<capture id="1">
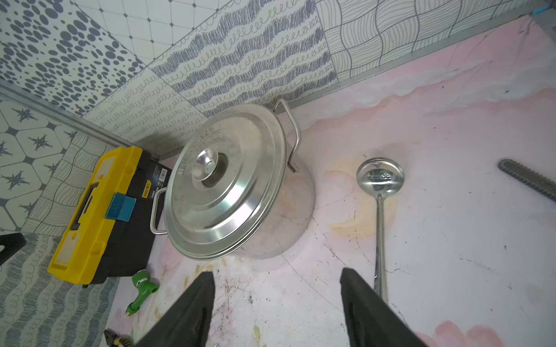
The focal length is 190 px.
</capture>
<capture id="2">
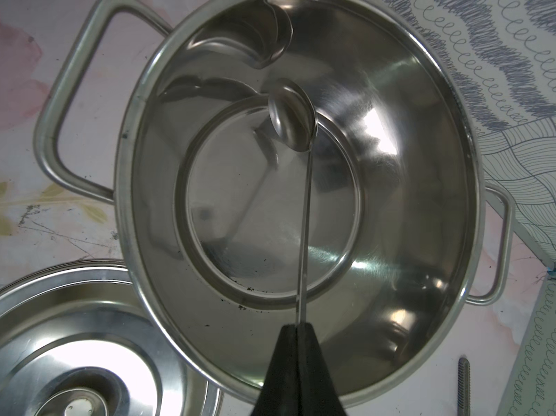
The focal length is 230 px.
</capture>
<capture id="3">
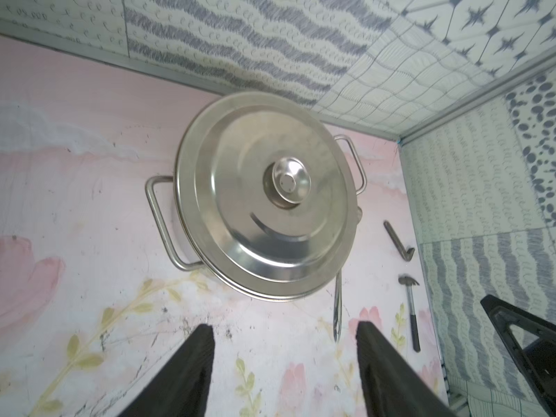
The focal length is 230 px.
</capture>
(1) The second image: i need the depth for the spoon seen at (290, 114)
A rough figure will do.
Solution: 23 centimetres, roughly.
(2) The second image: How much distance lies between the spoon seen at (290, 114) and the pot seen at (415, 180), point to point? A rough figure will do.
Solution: I'd say 15 centimetres.
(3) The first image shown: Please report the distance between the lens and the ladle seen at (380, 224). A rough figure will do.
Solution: The depth is 33 centimetres.
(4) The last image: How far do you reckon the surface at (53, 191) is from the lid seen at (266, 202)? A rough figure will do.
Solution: It's about 31 centimetres.
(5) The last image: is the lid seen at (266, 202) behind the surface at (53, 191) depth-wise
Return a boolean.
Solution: False
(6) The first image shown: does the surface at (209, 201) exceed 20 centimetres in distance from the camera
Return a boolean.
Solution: True
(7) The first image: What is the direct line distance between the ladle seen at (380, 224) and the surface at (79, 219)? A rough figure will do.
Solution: About 75 centimetres.
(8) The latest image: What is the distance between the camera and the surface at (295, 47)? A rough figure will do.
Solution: That's 44 centimetres.
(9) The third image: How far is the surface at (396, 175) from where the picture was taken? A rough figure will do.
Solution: 72 centimetres or so.
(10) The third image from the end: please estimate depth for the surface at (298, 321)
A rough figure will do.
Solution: Around 34 centimetres.
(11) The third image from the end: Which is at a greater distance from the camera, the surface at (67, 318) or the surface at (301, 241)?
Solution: The surface at (67, 318) sits farther back.
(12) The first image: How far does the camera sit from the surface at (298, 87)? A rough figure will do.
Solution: Depth: 54 centimetres.
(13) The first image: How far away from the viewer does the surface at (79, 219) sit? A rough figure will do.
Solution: I'd estimate 54 centimetres.
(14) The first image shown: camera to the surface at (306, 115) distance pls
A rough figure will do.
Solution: 51 centimetres.
